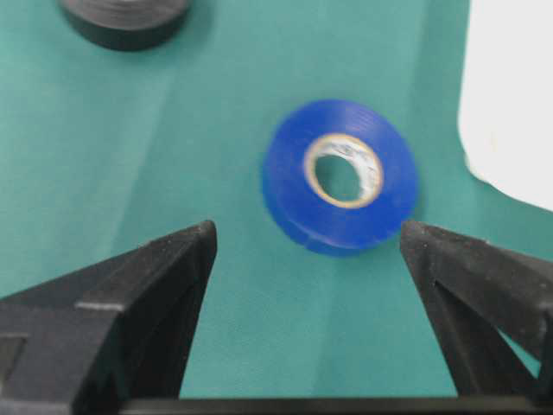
Are the camera and the blue tape near column 341, row 177 less than 9 inches apart? -> Nope
I need to know which of the point at column 511, row 23 and the point at column 44, row 36 is farther from the camera. Tell me briefly. -> The point at column 511, row 23, by depth.
Let me know the depth of the point at column 231, row 86. Measure in inches. Tell me briefly. -> 11.3 inches from the camera.
What is the depth value of the point at column 288, row 85 in inches? Answer in a sentence. -> I'd estimate 11.6 inches.
please estimate depth for the point at column 225, row 335
Measure in inches. Answer in a sentence. -> I'd say 9.8 inches.
